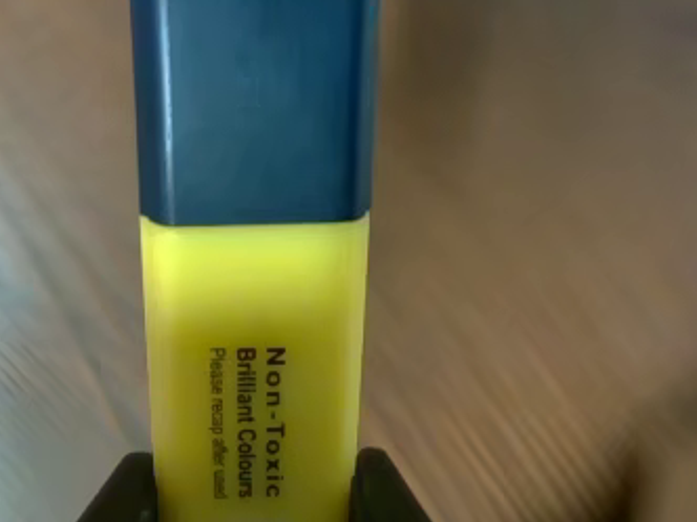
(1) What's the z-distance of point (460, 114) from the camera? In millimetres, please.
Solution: Roughly 243 mm.
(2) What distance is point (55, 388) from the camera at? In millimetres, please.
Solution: It's roughly 222 mm from the lens.
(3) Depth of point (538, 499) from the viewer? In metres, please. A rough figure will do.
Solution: Somewhere near 0.28 m.
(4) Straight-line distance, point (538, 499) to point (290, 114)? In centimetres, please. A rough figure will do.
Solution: I'd say 26 cm.
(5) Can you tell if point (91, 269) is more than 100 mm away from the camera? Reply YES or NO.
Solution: YES
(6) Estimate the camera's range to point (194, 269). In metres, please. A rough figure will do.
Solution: That's 0.07 m.
